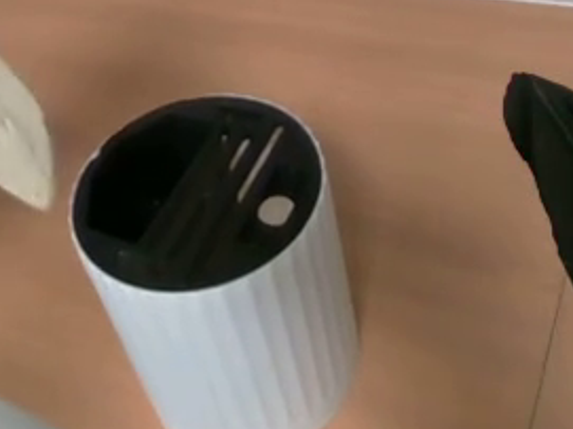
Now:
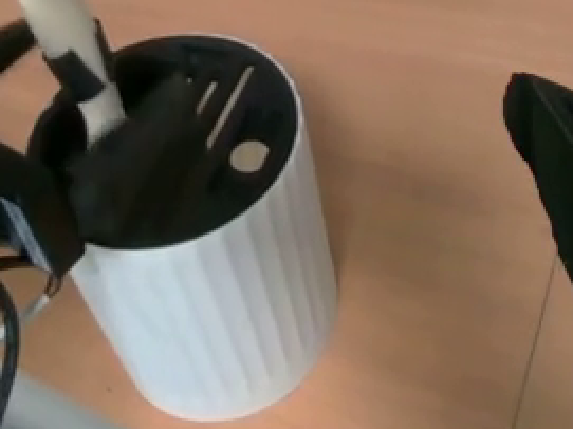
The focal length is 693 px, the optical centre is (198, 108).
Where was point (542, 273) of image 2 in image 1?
[545, 327]
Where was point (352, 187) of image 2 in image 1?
[363, 242]
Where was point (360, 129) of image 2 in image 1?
[370, 187]
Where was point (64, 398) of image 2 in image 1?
out of view
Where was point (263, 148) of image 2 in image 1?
[289, 204]
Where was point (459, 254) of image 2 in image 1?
[468, 308]
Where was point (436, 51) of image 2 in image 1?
[442, 112]
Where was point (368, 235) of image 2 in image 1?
[380, 289]
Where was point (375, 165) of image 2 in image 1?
[385, 222]
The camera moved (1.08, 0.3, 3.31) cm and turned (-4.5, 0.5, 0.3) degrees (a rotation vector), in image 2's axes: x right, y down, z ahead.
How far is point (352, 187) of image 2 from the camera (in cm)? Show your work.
Same point in image 1: (363, 242)
Lens distortion: small
Without the rotation = (363, 242) rotated by (4.5, -0.5, -0.3) degrees = (355, 185)
Disparity in x = 355 − 352 = 3 px, too small to triangulate
Depth by eye ≈ 57.0 cm
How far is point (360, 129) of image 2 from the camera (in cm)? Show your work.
Same point in image 1: (370, 187)
Lens distortion: small
Without the rotation = (370, 187) rotated by (4.5, -0.5, -0.3) degrees = (363, 131)
Disparity in x = 363 − 360 = 3 px, too small to triangulate
Depth by eye ≈ 61.0 cm
